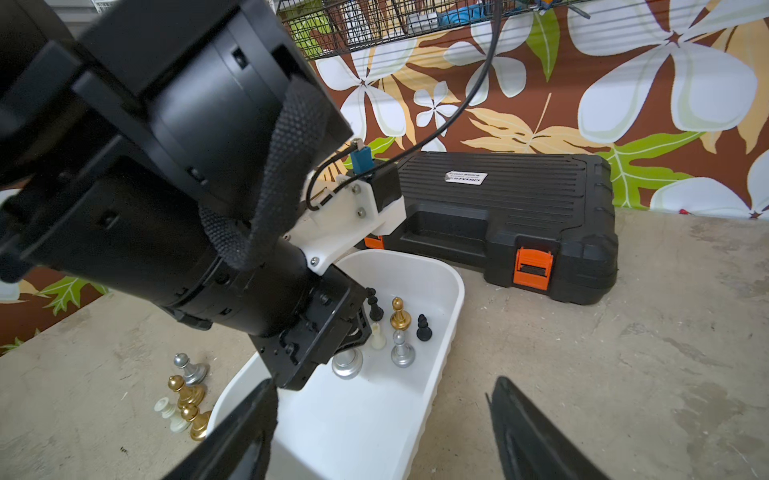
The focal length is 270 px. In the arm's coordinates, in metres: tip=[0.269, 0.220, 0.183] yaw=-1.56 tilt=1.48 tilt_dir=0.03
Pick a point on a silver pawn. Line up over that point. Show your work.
Silver pawn: pixel (189, 370)
Where the gripper would land: below the picture
Error right in the picture ≈ -0.255 m
Error up in the picture ≈ 0.136 m
Picture right, in the arm's axes = (cos(yaw), sin(yaw)) = (cos(-1.56), sin(-1.56)) = (0.011, -1.000)
Picture up, in the arm's axes = (-sin(yaw), cos(yaw)) = (1.000, 0.011)
Move = error right · picture right + error up · picture up = -0.255 · (0.011, -1.000) + 0.136 · (1.000, 0.011) = (0.133, 0.256) m
New position = tip + move = (0.269, 0.220) + (0.133, 0.256) = (0.402, 0.476) m
Length of the move = √(0.133² + 0.256²) = 0.288 m
Lined up before the move (within 0.02 m)? 0.288 ≥ 0.02, so no
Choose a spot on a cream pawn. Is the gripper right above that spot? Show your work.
Cream pawn: pixel (168, 411)
Where the gripper would land: below the picture
Error right in the picture ≈ -0.240 m
Error up in the picture ≈ 0.088 m
Picture right, in the arm's axes = (cos(yaw), sin(yaw)) = (cos(-1.56), sin(-1.56)) = (0.011, -1.000)
Picture up, in the arm's axes = (-sin(yaw), cos(yaw)) = (1.000, 0.011)
Move = error right · picture right + error up · picture up = -0.240 · (0.011, -1.000) + 0.088 · (1.000, 0.011) = (0.085, 0.241) m
New position = tip + move = (0.269, 0.220) + (0.085, 0.241) = (0.354, 0.461) m
Length of the move = √(0.085² + 0.241²) = 0.256 m
Lined up (within 0.02 m)? 0.256 ≥ 0.02, so no
